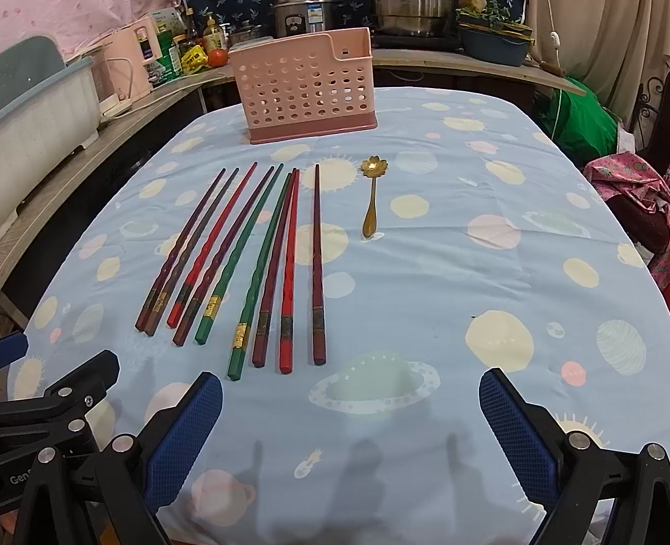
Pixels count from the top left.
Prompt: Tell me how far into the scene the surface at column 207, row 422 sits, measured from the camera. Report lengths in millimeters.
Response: 95mm

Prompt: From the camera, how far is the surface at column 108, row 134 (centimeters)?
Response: 47.0cm

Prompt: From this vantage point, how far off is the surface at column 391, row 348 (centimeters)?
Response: 19.2cm

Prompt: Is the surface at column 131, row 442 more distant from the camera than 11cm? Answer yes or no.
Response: no

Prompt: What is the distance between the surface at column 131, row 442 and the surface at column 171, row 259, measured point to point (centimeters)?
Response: 24.1cm

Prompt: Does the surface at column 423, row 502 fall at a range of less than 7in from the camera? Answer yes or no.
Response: yes

